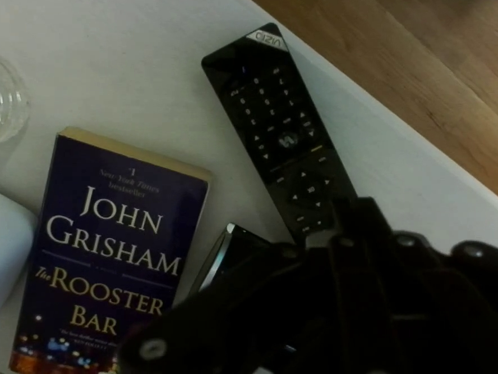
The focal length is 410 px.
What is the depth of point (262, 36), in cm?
25.8
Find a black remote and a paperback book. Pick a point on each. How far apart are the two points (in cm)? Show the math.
Black remote: pixel (282, 132), depth: about 27.3 cm
Paperback book: pixel (111, 238), depth: about 28.6 cm
Difference in the image plane: about 13.9 cm
Depth difference = 28.6 - 27.3 = 1.3 cm
Total distance = sqrt(difference in the image plane^2 + depth difference^2) = sqrt(13.9^2 + 1.3^2) = 14.0 cm
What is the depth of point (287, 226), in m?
0.29
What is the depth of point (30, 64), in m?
0.28
